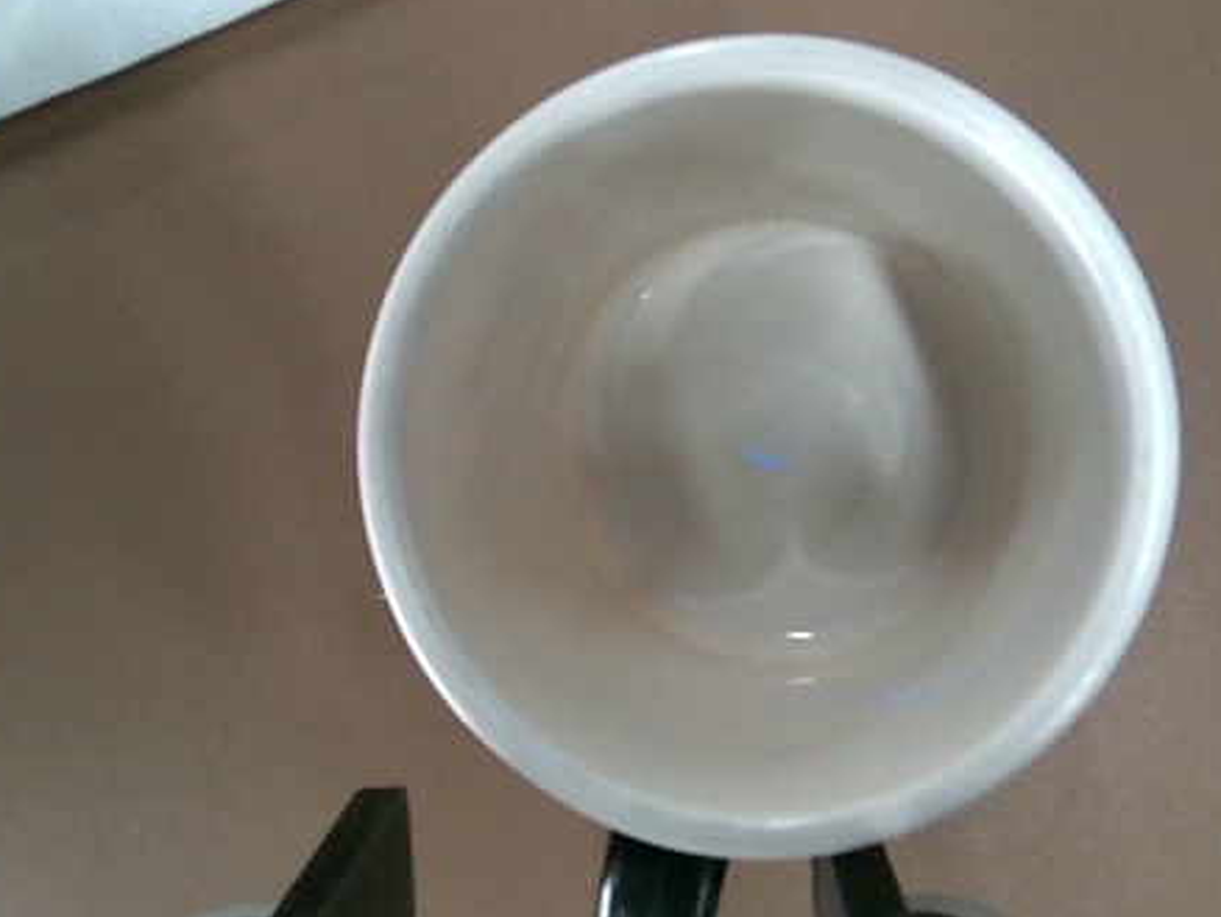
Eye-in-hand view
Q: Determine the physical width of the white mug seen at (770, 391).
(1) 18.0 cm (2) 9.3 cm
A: 2
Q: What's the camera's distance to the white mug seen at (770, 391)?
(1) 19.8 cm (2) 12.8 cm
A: 1
